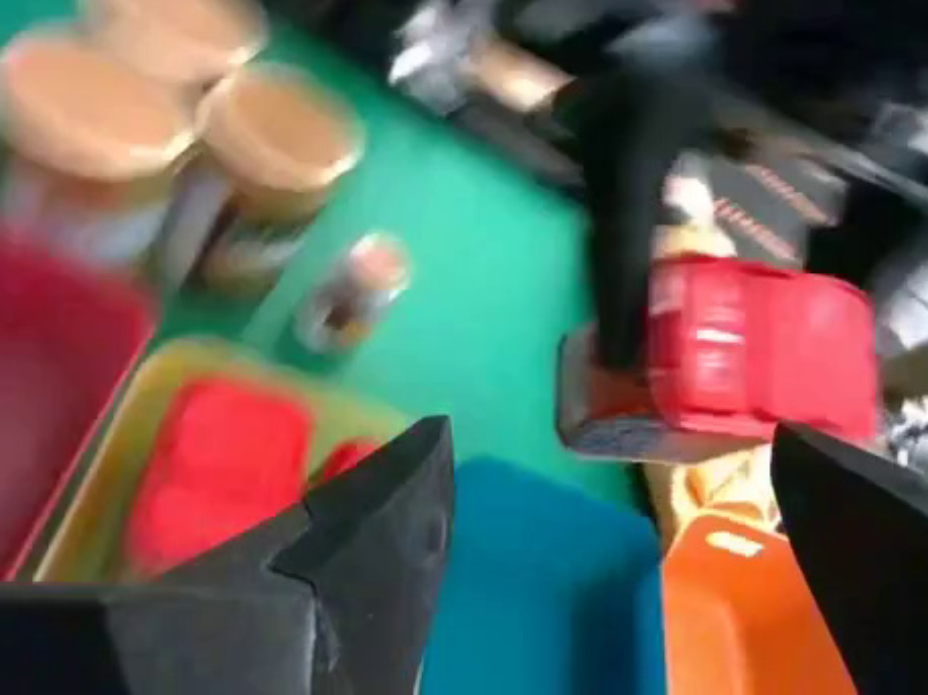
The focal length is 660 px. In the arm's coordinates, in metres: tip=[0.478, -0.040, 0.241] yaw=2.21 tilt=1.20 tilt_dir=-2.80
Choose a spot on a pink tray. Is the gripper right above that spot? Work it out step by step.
Pink tray: pixel (27, 331)
Going straight down, the gripper lands: below the image
Gap right in the image ≈ -0.118 m
Gap up in the image ≈ 0.114 m
Image right, in the arm's axes = (cos(yaw), sin(yaw)) = (cos(2.21), sin(2.21)) = (-0.597, 0.803)
Image up, in the arm's axes = (-sin(yaw), cos(yaw)) = (-0.803, -0.597)
Move = gap right * image right + gap up * image up = -0.118 * (-0.597, 0.803) + 0.114 * (-0.803, -0.597) = (-0.021, -0.163) m
New position = tip + move = (0.478, -0.040) + (-0.021, -0.163) = (0.457, -0.203) m
Distance to move = sqrt((-0.021)^2 + (-0.163)^2) = 0.164 m
Lined up (within 0.02 m)? 0.164 >= 0.02, so no
